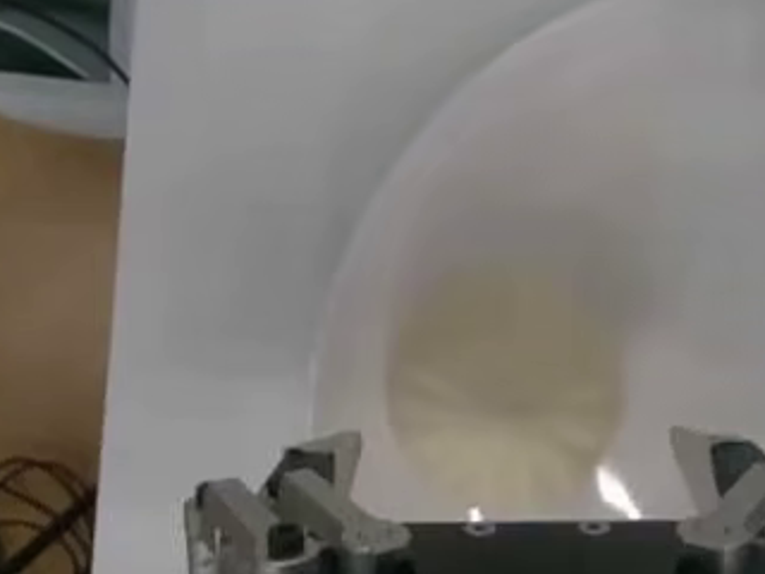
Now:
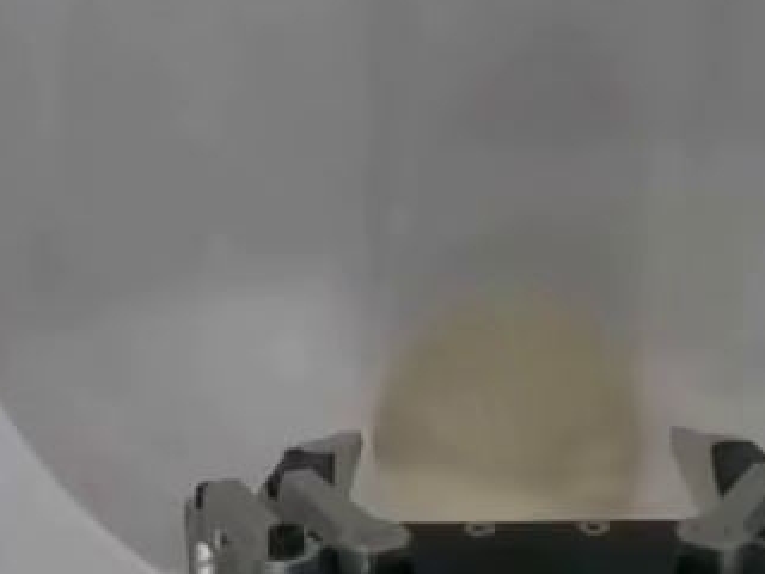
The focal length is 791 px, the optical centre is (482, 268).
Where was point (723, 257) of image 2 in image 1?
out of view
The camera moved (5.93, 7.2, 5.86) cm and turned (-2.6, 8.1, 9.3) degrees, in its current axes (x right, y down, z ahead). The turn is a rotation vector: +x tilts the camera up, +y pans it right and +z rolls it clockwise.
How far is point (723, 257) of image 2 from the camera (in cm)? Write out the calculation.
Match in image 1: out of view, so can't triangulate
Depth ≈ 24.7 cm
